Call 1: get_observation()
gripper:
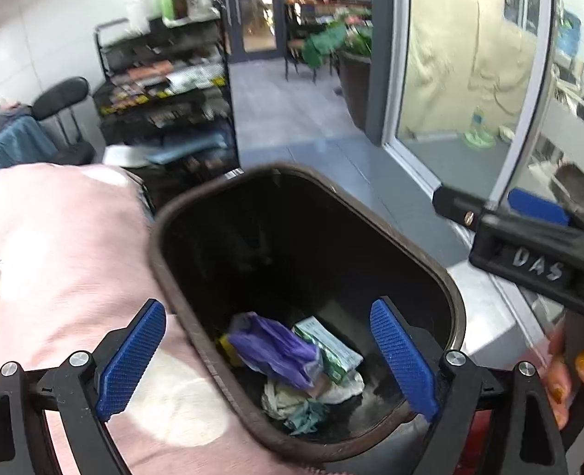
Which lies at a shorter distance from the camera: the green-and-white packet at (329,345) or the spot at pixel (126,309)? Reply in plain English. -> Closer: the spot at pixel (126,309)
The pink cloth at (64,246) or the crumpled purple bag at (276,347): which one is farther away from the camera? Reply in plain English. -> The crumpled purple bag, I'd say.
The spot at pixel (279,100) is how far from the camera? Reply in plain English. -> About 2420 millimeters from the camera.
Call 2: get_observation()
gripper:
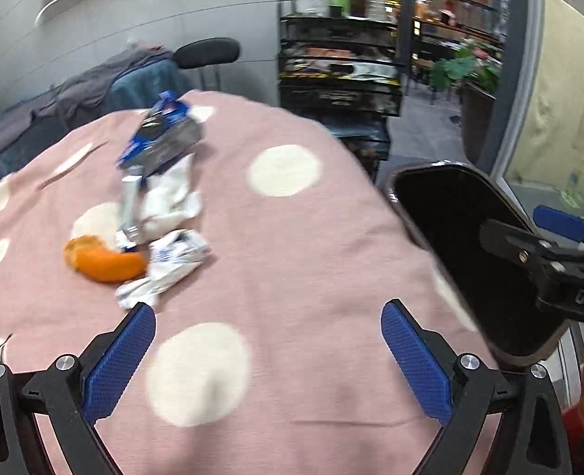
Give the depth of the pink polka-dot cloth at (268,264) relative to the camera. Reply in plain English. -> The pink polka-dot cloth at (268,264) sits about 192 millimeters away.
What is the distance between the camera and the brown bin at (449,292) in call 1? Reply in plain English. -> The depth is 219 millimeters.
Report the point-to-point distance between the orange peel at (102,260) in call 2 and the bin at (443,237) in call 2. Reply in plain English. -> ~492 millimeters
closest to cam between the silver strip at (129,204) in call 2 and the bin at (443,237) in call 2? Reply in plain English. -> The silver strip, I think.
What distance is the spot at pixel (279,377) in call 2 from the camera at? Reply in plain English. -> The spot at pixel (279,377) in call 2 sits about 130 millimeters away.
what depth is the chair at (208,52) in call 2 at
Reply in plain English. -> I'd estimate 1004 millimeters.
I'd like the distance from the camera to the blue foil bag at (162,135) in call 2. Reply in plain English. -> The depth is 239 millimeters.
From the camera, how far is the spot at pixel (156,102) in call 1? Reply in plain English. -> Roughly 535 millimeters.
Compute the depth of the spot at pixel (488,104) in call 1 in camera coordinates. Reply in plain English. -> Around 1485 millimeters.
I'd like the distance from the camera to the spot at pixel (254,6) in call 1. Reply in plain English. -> Approximately 2996 millimeters.
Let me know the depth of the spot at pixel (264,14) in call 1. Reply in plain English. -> The spot at pixel (264,14) in call 1 sits about 3109 millimeters away.
